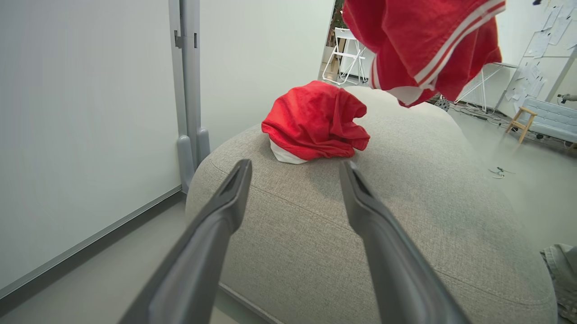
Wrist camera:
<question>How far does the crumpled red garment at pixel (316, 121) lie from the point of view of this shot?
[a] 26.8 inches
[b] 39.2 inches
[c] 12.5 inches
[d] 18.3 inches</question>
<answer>c</answer>
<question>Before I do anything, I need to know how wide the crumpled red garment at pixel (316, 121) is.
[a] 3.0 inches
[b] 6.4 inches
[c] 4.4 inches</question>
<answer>b</answer>
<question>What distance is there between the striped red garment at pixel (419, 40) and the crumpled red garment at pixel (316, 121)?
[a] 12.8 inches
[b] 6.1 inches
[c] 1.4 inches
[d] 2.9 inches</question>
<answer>b</answer>
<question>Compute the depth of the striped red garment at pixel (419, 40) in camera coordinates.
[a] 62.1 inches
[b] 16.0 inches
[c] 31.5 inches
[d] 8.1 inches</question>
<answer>d</answer>
